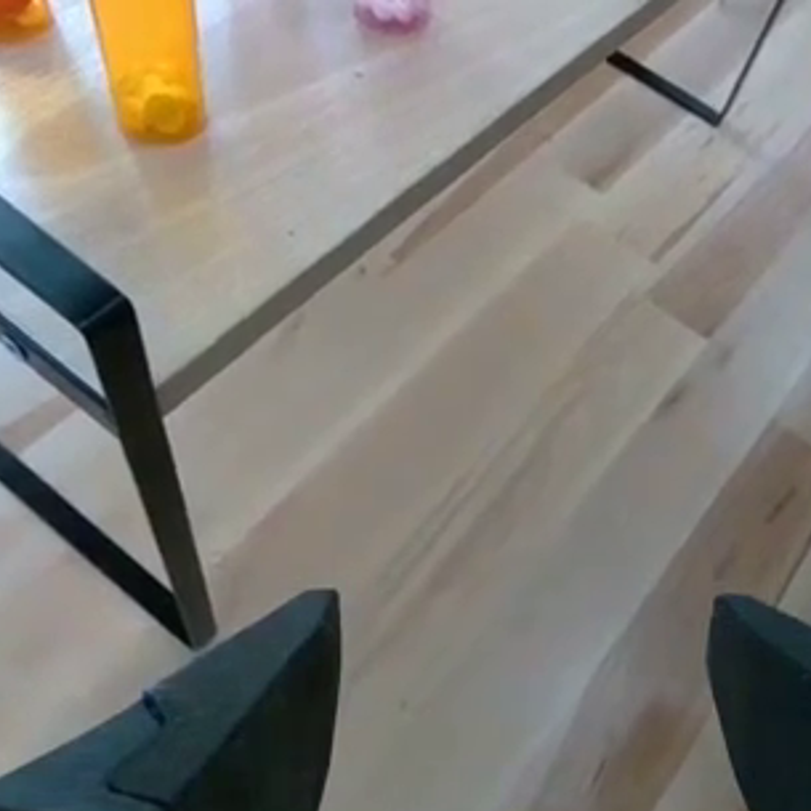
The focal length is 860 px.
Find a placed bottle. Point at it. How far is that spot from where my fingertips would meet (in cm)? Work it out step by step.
Where the fingertips would meet: at (542, 636), depth: about 11.0 cm
Placed bottle: at (171, 118), depth: about 21.4 cm
Ahead = object depth - fingertip depth = 21.4 - 11.0 = 10.4 cm
Right of the fingertips: about -8.3 cm
Down from the fingertips: about -11.1 cm
Total distance = sqrt(ahead^2 + right^2 + down^2) = sqrt(10.4^2 + (-8.3)^2 + (-11.1)^2) = 17.3 cm
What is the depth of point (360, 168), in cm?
22.0
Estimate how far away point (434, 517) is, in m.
0.338
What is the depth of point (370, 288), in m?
0.390
